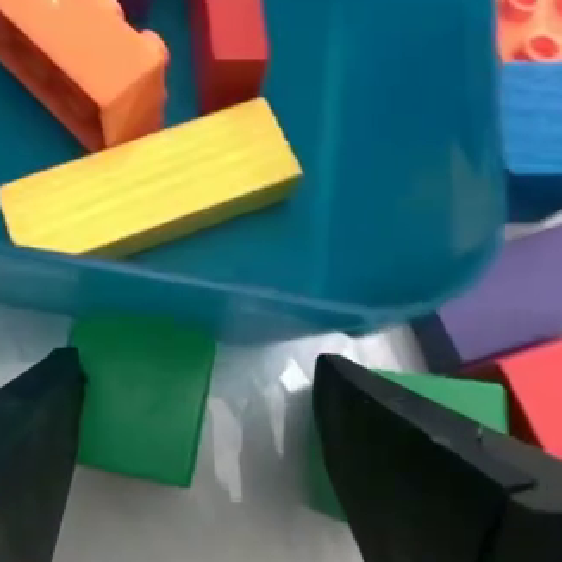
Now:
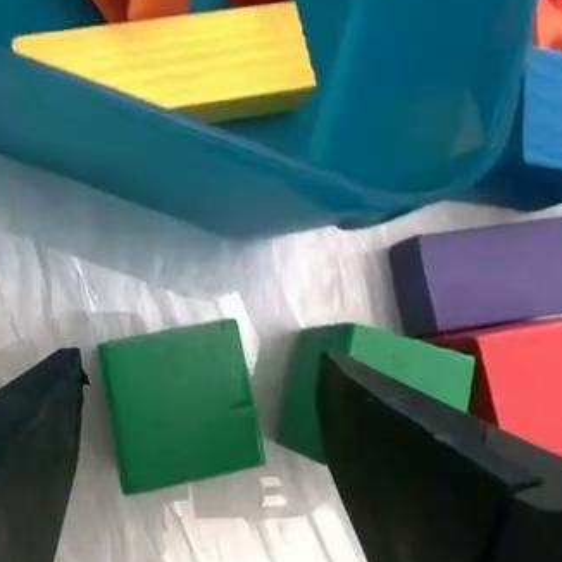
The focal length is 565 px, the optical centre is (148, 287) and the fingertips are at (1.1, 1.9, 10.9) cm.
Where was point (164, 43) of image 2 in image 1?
[143, 164]
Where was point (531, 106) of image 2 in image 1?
[508, 118]
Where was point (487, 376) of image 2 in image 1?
[520, 403]
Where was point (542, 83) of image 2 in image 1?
[513, 94]
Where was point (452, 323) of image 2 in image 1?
[476, 353]
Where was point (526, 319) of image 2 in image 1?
[556, 336]
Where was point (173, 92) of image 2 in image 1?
[157, 202]
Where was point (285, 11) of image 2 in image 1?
[256, 108]
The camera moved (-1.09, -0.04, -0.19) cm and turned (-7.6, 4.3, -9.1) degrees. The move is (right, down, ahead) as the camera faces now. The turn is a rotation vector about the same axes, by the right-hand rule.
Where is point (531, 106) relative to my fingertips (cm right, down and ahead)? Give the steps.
Same point in image 1: (508, 118)
Lens distortion: small
With the camera's turn undone = (508, 118) rotated by (7.6, -4.3, 9.1) degrees = (492, 100)
Shift in x = 492 - 531 = -39 px
Pixels from centre = 492 - 148 = 344 px
Depth = (focal length * move right - pixels from centre * move ahead) / shift = (565 * (-1.09) - 344 * (-0.19)) / (-39) = (-615.85 - (-65.36)) / (-39) = -550.49 / (-39) = 14.1 cm
Right of the camera: about 9.7 cm
Down from the camera: about -4.6 cm
From the fingertips = (right, down, depth) - fingertips = (9.7, -4.6, 14.1) - (1.1, 1.9, 10.9) = (8.6, -6.5, 3.2) cm
Between the fingers? no
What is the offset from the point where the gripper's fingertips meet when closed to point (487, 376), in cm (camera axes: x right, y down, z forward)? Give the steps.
Same point in image 1: (520, 403)
Lens distortion: small
With the camera's turn undone = (520, 403) rotated by (7.6, -4.3, 9.1) degrees = (439, 374)
Shift in x = 439 - 487 = -48 px
Pixels from centre = 439 - 148 = 291 px
Depth = (focal length * move right - pixels from centre * move ahead) / shift = (565 * (-1.09) - 291 * (-0.19)) / (-48) = (-615.85 - (-55.29)) / (-48) = -560.56 / (-48) = 11.7 cm
Right of the camera = (x - centre x) * depth / focal length = (487 - 148) * 11.7 / 565 = 7.0 cm
Down from the camera = (y - centre y) * depth / focal length = (376 - 287) * 11.7 / 565 = 1.8 cm
From the fingertips = (right, down, depth) - fingertips = (7.0, 1.8, 11.7) - (1.1, 1.9, 10.9) = (5.9, -0.1, 0.8) cm
Between the fingers? no
